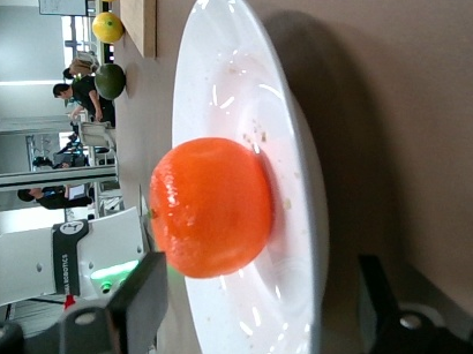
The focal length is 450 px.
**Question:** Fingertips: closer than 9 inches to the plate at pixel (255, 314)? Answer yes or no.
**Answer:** Yes

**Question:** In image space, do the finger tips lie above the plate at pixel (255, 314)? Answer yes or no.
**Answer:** Yes

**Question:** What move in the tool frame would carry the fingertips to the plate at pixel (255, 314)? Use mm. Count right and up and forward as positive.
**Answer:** -9, -59, 71

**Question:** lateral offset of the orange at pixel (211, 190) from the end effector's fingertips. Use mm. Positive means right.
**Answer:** -27

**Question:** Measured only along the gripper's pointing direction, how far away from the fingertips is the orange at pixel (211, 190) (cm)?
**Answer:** 5.1

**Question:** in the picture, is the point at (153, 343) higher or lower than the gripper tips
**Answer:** Lower

